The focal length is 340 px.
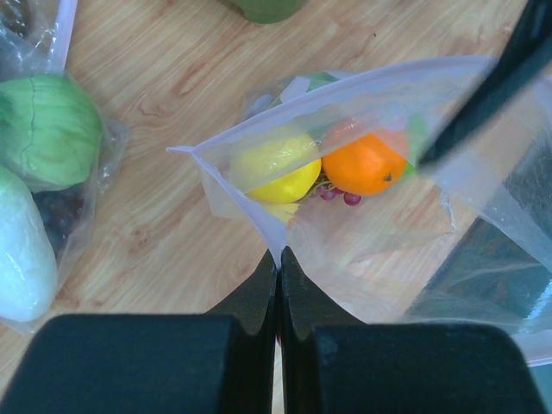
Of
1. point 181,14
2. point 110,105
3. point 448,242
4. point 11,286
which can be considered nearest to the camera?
point 11,286

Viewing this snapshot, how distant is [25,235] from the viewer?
24.2 centimetres

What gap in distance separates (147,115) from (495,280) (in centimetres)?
45.5

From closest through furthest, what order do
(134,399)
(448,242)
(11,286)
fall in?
1. (134,399)
2. (11,286)
3. (448,242)

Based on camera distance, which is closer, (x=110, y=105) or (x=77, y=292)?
(x=77, y=292)

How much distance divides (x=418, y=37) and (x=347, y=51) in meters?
0.104

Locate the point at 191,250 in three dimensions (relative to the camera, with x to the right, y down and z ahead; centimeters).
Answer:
(-9.4, 4.3, 35.3)

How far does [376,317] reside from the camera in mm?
381

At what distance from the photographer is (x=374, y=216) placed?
395 mm

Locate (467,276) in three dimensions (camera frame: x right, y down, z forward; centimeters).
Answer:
(22.7, 8.2, 40.7)

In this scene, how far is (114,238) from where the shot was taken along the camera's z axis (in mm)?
341

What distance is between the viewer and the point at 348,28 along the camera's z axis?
16.41 inches

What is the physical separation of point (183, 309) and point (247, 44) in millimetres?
305

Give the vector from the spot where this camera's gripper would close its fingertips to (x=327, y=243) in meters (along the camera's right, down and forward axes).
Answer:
(0.052, 0.018, 0.232)

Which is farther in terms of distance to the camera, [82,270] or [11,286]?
[82,270]

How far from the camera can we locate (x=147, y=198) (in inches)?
13.82

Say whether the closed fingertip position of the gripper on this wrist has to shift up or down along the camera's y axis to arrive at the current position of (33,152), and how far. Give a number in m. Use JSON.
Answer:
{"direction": "up", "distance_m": 0.064}

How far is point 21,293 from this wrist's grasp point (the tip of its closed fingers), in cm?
21.9

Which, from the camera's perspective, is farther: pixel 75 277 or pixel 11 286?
pixel 75 277

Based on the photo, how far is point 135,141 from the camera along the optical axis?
0.355 metres

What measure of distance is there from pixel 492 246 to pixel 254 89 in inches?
13.77

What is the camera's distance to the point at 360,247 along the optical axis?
387 millimetres

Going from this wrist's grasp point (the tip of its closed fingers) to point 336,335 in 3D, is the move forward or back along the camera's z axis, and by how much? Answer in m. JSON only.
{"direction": "back", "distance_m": 0.117}

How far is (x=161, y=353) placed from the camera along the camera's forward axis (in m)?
0.031

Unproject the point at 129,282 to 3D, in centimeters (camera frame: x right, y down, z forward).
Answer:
(-15.4, 7.4, 33.9)

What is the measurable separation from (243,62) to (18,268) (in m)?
0.297

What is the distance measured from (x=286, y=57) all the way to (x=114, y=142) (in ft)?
0.712
